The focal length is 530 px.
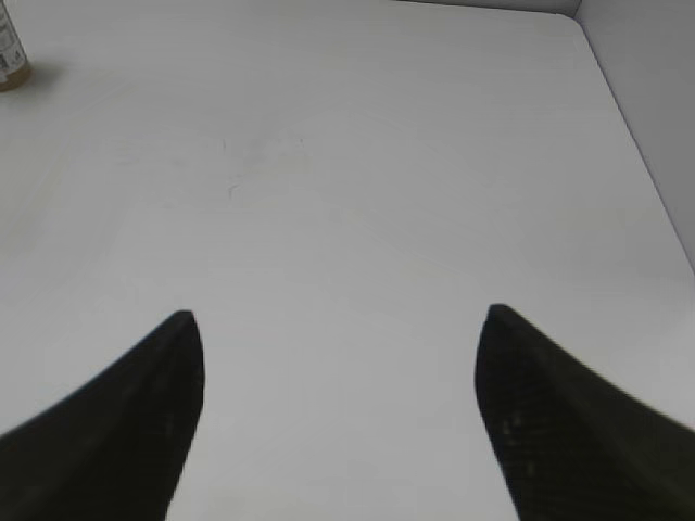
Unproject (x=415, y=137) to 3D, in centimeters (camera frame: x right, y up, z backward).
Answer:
(5.8, 9.2, -47.3)

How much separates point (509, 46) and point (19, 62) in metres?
0.472

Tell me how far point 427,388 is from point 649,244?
22.0 centimetres

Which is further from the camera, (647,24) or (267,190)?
(647,24)

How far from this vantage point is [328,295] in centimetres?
36.8

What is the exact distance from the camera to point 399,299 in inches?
14.56

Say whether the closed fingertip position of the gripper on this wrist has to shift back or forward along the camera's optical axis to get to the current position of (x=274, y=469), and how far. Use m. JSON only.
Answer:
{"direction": "forward", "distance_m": 0.177}

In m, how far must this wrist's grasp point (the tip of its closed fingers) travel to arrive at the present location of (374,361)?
0.226

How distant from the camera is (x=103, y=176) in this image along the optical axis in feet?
1.377

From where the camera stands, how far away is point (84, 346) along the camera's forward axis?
334mm

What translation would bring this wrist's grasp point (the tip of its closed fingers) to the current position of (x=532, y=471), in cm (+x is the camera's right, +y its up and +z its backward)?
(3.3, -1.5, 2.6)

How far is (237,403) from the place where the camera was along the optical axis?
31.9 cm

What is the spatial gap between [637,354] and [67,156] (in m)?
0.446

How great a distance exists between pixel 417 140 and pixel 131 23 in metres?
0.321

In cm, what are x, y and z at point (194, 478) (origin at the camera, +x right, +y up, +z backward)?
(-8.4, -12.9, -29.3)

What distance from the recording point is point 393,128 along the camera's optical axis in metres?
0.478

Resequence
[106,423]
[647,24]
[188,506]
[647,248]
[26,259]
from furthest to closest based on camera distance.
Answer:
[647,24] → [647,248] → [26,259] → [188,506] → [106,423]

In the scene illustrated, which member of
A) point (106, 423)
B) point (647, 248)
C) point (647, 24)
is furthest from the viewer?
point (647, 24)

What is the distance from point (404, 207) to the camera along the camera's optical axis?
42.1cm

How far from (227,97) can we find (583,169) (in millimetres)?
322

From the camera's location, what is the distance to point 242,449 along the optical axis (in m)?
0.303

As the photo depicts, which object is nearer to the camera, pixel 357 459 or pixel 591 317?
pixel 357 459

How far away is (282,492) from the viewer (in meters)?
0.291

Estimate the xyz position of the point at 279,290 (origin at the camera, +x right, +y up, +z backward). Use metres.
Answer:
(-0.049, -0.034, -0.368)

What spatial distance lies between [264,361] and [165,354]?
247 mm

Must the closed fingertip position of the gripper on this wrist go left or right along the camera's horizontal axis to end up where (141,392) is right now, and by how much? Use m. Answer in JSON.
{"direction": "left", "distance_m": 0.032}

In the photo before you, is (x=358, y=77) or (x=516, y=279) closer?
(x=516, y=279)
